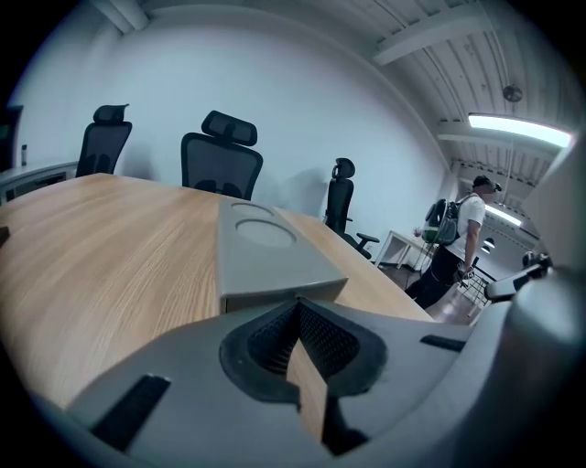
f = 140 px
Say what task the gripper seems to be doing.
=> Approaching a grey box on a table, perhaps to handle it.
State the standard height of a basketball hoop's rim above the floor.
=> 10 feet (about 3.05 m)
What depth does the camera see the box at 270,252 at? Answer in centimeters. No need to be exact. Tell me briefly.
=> Around 13 cm.
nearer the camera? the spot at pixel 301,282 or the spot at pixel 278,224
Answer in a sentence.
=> I'd say the spot at pixel 301,282.
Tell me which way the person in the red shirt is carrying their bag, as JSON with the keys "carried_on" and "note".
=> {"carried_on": "back", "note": "The person's shirt is white, not red."}
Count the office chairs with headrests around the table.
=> There are three office chairs with headrests.
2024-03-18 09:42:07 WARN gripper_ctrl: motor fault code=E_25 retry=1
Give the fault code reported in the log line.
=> E_25
